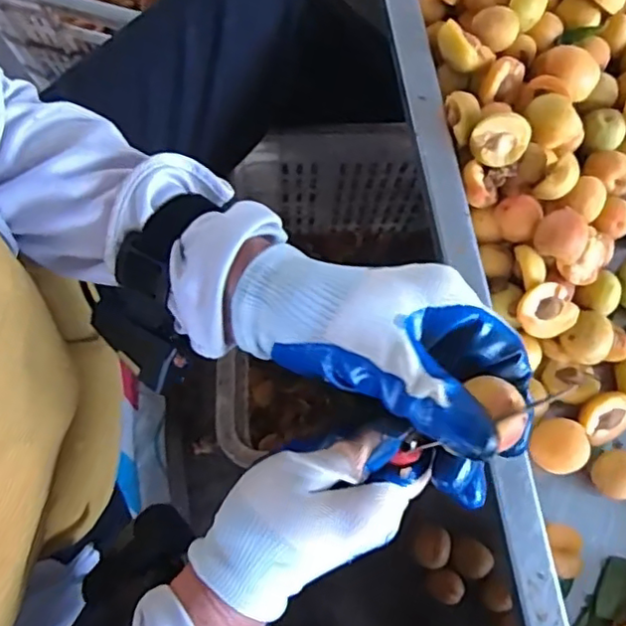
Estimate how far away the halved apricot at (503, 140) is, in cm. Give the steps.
Edges: (469, 139), (530, 139)
True span ~ 4.6 cm
Span in the image = 530 - 469 = 61 px
Focal length ~ 610 px
Distance from the camera = focal length * true span / span in the image = 610 * 4.6 / 61 = 46.0 cm
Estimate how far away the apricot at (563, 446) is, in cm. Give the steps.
Edges: (529, 446), (591, 446)
True span ~ 4.5 cm
Span in the image = 591 - 529 = 62 px
Distance from the camera = focal length * true span / span in the image = 610 * 4.5 / 62 = 44.3 cm
